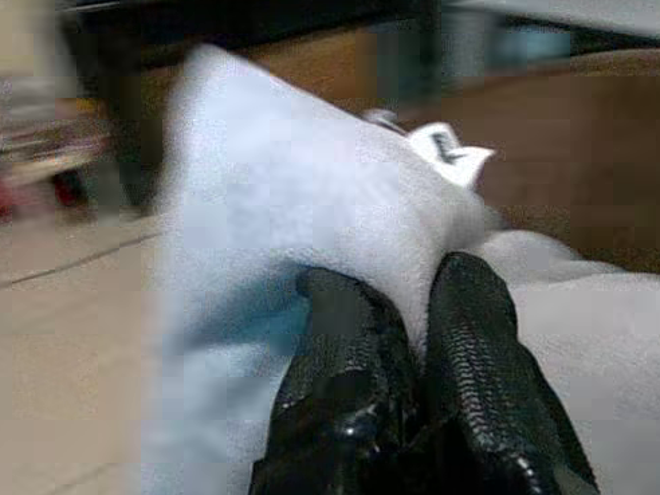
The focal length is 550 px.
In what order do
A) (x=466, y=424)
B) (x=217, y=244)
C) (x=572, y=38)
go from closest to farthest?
(x=466, y=424) → (x=217, y=244) → (x=572, y=38)

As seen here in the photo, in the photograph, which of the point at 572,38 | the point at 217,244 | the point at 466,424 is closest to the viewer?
the point at 466,424

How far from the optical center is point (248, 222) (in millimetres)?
103

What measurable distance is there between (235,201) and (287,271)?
1.9 centimetres

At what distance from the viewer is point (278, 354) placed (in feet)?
0.34

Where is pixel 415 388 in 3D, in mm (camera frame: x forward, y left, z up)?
(69, -11, -18)

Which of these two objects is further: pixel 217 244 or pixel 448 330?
pixel 217 244

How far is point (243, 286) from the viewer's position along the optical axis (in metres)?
0.10

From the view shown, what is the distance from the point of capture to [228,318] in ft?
0.34

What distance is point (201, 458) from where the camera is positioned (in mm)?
108

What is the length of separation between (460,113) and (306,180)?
0.69 meters

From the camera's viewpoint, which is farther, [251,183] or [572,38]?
[572,38]

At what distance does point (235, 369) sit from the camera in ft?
0.35

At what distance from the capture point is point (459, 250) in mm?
92

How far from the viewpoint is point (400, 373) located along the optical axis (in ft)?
0.22

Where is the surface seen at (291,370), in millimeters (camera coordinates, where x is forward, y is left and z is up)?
(70, 5, -16)

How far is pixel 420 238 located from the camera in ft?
0.27

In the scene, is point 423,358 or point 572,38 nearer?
point 423,358

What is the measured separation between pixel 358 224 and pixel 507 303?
0.085 feet

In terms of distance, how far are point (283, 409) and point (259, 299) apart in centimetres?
3.8

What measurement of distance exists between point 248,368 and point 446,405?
0.169ft

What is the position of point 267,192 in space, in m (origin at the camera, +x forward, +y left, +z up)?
(0.103, 0.012, 0.010)
